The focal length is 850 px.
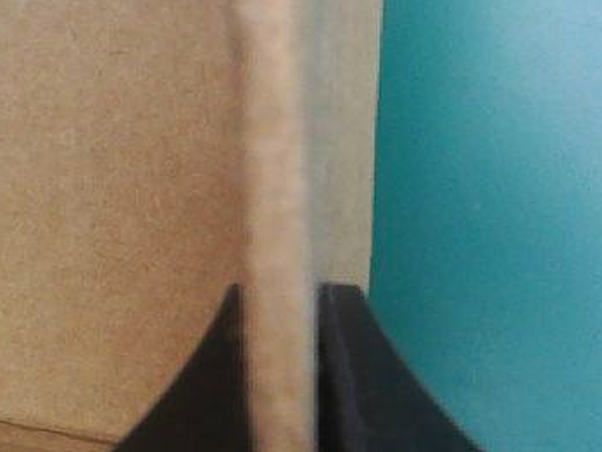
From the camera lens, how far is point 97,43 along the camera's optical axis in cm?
16.9

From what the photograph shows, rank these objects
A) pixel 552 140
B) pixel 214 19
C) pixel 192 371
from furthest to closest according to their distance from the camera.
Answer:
pixel 552 140, pixel 214 19, pixel 192 371

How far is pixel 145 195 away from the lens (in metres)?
0.176

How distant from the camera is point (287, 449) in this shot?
0.095m

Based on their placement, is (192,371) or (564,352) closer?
(192,371)

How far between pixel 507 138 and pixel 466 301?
4.7cm

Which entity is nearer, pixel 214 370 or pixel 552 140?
pixel 214 370

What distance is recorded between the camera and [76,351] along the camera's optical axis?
18.8 centimetres

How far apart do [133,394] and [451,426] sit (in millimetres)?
115

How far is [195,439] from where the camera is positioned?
83mm

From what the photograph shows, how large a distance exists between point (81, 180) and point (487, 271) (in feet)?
0.387

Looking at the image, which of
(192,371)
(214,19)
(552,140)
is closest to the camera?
(192,371)

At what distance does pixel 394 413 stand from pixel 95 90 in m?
0.108

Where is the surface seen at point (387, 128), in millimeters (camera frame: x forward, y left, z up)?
(243, -25, 28)

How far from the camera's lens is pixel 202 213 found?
0.571ft

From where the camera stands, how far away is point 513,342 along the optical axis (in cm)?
24.1

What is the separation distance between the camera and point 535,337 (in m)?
0.239

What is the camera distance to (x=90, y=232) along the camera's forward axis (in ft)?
0.591

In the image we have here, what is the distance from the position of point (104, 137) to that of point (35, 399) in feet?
0.200

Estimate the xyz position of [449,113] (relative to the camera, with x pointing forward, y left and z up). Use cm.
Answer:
(23.8, -4.2, 3.2)

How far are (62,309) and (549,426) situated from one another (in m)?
0.135

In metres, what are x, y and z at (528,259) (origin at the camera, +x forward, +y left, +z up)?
(0.237, -0.062, -0.009)

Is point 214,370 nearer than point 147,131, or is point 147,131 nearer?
point 214,370
